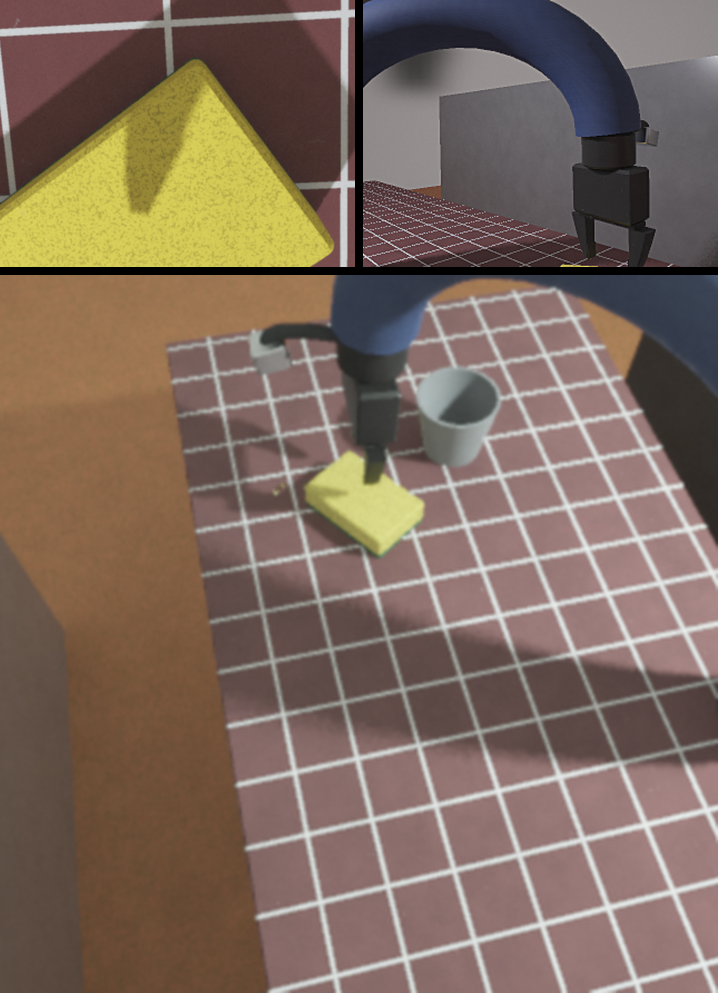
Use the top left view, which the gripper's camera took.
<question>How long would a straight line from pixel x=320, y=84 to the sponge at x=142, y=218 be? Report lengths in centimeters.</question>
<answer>7.5 cm.</answer>
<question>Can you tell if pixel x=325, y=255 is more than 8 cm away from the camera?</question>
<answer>Yes.</answer>
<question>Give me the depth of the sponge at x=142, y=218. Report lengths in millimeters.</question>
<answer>179 mm.</answer>
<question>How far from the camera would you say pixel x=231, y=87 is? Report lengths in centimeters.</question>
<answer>20.1 cm.</answer>
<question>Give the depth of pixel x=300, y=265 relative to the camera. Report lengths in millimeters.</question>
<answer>181 mm.</answer>
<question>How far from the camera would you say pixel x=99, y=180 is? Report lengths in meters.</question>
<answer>0.176 m.</answer>
